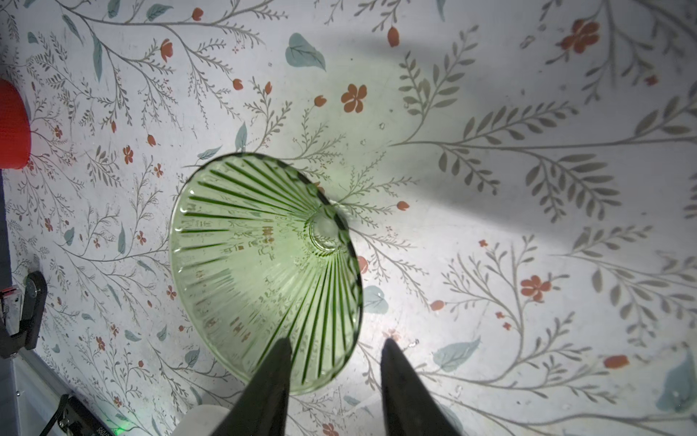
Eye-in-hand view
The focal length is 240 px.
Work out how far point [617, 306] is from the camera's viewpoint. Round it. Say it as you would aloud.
twelve centimetres
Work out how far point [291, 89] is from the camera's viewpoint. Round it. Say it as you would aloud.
seventeen centimetres
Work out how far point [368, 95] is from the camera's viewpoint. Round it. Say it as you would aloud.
fifteen centimetres
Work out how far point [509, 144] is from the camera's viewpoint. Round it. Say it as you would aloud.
thirteen centimetres
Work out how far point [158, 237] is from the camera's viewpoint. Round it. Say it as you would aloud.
twenty-four centimetres
